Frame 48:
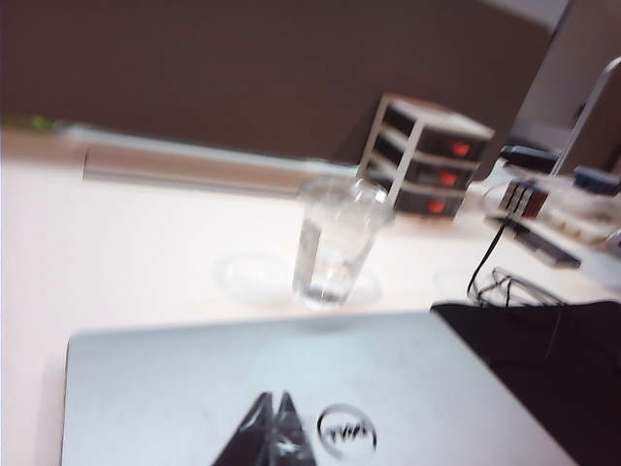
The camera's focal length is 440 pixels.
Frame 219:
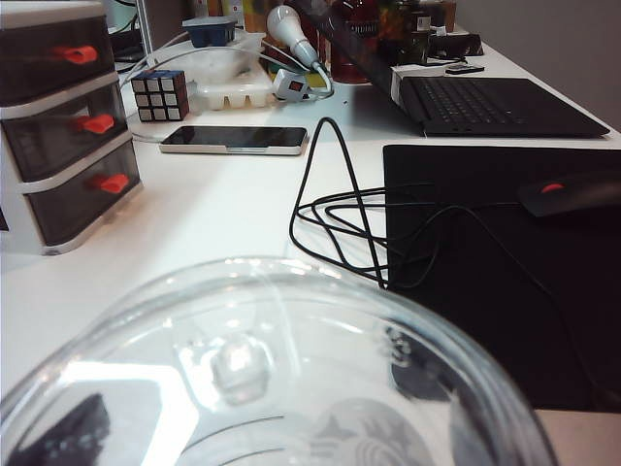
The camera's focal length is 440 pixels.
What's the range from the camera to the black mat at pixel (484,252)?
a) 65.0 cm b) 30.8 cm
b)
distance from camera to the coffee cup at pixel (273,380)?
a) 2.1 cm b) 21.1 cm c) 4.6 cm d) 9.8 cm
b)
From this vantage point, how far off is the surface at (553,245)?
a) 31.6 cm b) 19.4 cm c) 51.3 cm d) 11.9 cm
a)
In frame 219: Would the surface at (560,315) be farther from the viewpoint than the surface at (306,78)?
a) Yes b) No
b)
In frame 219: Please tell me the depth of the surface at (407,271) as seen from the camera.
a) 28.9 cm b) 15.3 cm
a)
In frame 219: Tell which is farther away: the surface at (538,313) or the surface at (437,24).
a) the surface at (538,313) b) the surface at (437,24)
b)
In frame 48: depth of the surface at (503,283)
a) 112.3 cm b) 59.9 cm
b)
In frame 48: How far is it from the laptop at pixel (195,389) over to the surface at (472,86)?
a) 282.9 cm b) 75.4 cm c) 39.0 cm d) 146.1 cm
b)
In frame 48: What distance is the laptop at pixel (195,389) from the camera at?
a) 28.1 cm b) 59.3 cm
a)
